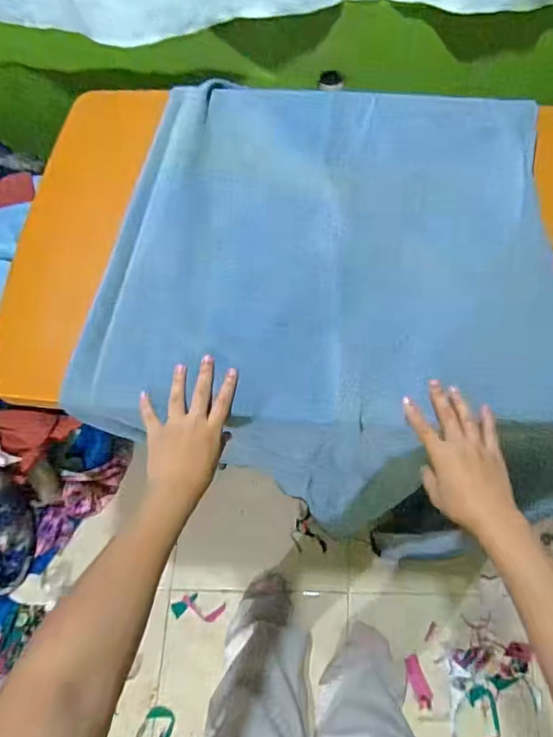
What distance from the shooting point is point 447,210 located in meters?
0.595

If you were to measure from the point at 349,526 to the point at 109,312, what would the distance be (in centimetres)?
78.5

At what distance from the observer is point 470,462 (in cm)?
48.5

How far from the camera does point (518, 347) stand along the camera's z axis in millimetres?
570

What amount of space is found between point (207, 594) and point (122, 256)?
0.845 metres

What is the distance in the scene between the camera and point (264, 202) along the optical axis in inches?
26.02

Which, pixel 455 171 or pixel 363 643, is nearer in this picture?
pixel 455 171

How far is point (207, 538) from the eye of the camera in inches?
47.84

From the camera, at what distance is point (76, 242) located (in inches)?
27.78

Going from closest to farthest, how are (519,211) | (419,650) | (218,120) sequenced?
(519,211) → (218,120) → (419,650)

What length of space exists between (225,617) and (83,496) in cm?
42.2

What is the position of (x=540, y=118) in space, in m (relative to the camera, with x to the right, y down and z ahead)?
(0.374, -0.353, 0.636)

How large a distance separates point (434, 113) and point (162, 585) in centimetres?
110.3

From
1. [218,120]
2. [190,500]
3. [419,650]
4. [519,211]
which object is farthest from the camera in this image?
[419,650]

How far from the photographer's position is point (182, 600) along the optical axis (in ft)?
3.929

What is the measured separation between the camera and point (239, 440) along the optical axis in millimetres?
1220

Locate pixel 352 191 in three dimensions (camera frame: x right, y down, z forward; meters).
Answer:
(0.103, -0.231, 0.628)

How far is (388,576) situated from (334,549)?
0.135 meters

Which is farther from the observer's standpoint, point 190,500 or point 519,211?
point 519,211

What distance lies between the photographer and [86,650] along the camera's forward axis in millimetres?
362

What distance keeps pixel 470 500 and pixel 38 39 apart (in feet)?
4.015

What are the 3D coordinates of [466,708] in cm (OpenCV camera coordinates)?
(40.1, 69.8, 104.4)
